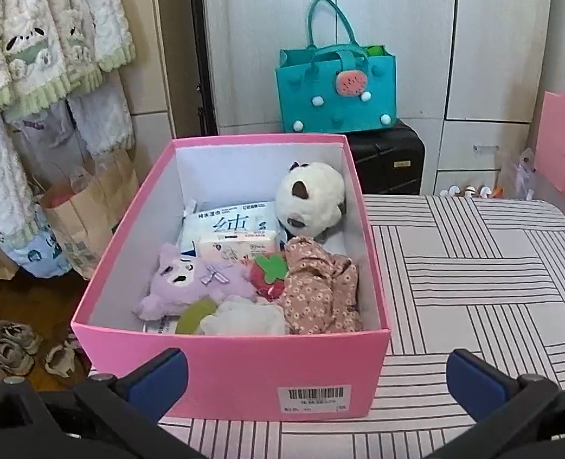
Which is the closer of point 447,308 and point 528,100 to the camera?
point 447,308

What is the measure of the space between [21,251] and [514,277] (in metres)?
1.29

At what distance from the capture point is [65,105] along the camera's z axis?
1159 millimetres

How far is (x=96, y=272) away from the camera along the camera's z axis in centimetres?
27.2

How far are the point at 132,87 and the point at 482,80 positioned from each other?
3.606ft

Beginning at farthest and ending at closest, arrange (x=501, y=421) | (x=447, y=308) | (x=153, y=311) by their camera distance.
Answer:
(x=447, y=308) > (x=153, y=311) > (x=501, y=421)

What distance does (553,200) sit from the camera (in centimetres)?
104.9

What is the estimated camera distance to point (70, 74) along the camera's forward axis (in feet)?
2.80

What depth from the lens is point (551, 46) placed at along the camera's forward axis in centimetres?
99.7

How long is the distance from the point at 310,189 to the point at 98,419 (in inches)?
13.95

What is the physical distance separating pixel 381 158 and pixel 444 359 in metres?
0.75

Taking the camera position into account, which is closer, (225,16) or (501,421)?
(501,421)

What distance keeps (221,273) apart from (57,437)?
0.32 meters

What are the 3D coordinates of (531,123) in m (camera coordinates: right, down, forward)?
(0.843, -0.380, 1.170)

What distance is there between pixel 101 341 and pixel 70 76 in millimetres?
869

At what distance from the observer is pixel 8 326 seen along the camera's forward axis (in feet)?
3.72

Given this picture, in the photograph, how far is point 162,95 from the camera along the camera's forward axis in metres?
1.21

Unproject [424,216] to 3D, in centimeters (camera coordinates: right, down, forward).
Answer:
(18.3, -1.9, 50.4)

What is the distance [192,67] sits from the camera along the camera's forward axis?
1.32 metres

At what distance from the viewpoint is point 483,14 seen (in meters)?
0.97

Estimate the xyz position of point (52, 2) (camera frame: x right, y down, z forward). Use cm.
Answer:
(-56.8, -55.7, 75.3)

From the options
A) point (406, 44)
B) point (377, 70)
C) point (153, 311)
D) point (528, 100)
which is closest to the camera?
point (153, 311)

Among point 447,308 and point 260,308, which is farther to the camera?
point 447,308
